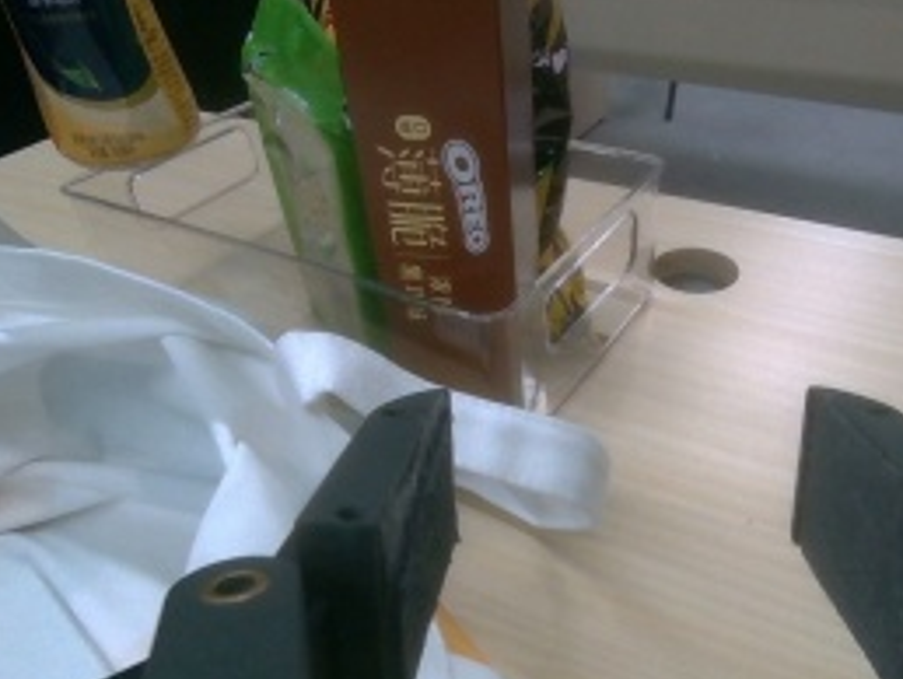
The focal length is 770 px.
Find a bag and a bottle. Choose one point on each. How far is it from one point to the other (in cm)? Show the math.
Bag: pixel (82, 439), depth ≈ 30.6 cm
Bottle: pixel (113, 92), depth ≈ 31.3 cm
Gap across the image ≈ 14.3 cm
Depth gap = 31.3 - 30.6 = 0.7 cm
Straight-line distance = √(gap across the image² + depth gap²) = √(14.3² + 0.7²) = 14.3 cm
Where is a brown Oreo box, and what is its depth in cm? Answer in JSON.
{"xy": [432, 33], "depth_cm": 22.9}
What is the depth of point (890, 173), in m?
1.911
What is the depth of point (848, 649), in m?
0.255
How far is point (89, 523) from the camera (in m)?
0.299
